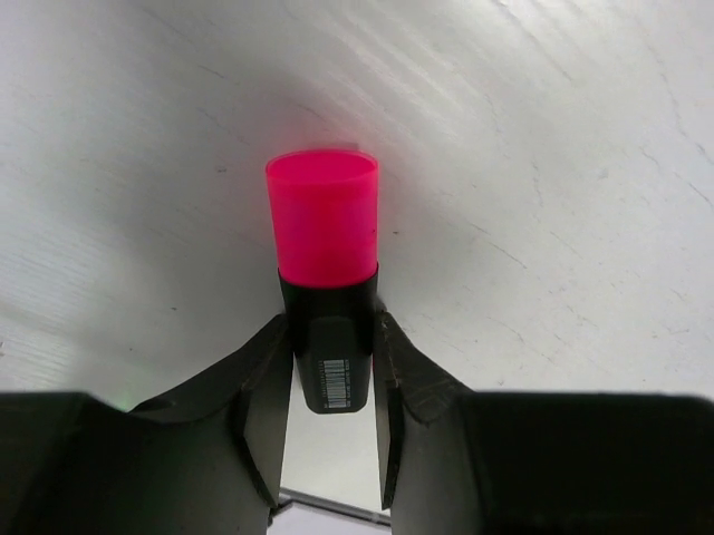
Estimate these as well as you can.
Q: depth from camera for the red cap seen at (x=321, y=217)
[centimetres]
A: around 10.1 centimetres
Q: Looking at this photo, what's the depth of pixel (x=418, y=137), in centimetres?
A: around 10.6 centimetres
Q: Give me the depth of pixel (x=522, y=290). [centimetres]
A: around 14.1 centimetres
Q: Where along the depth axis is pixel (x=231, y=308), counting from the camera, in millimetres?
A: around 142 millimetres
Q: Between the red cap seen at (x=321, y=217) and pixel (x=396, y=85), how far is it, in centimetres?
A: around 3.4 centimetres
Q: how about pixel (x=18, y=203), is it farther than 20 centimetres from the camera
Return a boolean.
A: false
